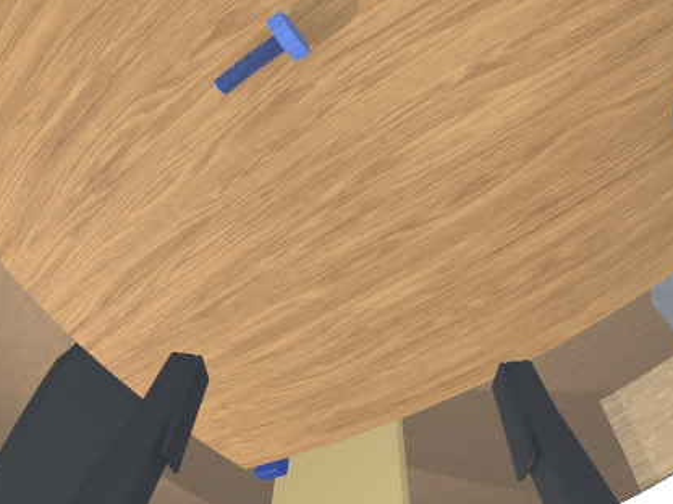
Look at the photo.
> camera to the spot at pixel (435,91) distance pls
I need it in mm. Roughly is fine. Don't use digits.
Three hundred seventy-two millimetres
> How far is the bolt at (266,52) located from the spot at pixel (39,267)? I need it in mm. Roughly is fine. Don't use digits.
Four hundred seventy-five millimetres
> How far off is the bolt at (266,52) from whoever took this picture? I need it in mm. Roughly is fine. Don't use digits.
Three hundred thirty millimetres
